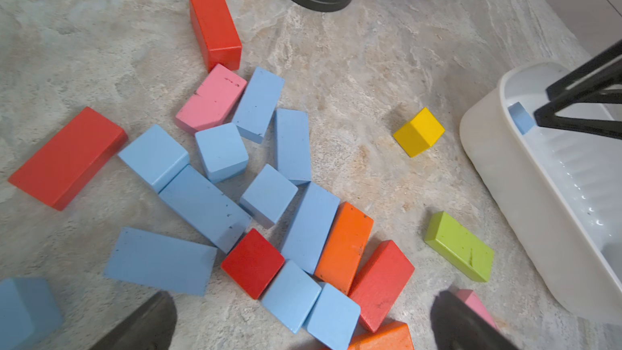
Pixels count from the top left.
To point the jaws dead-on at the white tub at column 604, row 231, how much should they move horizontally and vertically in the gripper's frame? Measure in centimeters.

Right 34.7 cm, then down 13.5 cm.

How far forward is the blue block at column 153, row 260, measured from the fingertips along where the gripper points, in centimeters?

5.5 cm.

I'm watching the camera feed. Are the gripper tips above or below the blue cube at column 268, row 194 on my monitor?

Below.

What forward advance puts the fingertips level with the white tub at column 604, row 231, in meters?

0.174 m.

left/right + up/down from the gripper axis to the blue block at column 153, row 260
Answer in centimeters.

Left 9.2 cm, then down 4.3 cm.

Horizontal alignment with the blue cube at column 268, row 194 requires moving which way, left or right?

Left.

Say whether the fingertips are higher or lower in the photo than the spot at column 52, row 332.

Higher.

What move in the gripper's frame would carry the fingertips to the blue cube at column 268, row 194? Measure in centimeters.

Left 2.5 cm, then down 2.2 cm, then forward 8.8 cm.

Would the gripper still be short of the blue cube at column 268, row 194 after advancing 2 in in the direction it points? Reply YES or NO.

YES.

